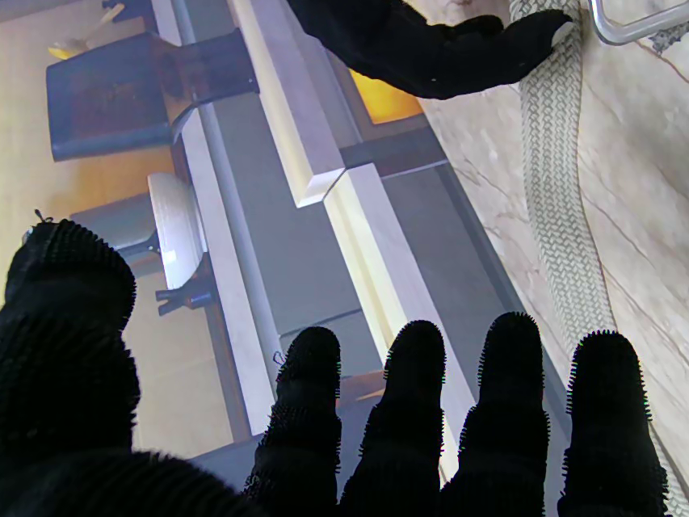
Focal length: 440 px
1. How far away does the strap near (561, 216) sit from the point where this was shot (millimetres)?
283
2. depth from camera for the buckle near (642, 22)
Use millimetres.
157
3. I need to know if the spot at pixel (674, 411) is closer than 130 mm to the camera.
no
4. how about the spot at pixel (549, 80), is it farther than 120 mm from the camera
yes
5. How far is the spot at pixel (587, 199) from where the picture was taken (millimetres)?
253
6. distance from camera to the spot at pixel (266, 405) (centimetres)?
40.2
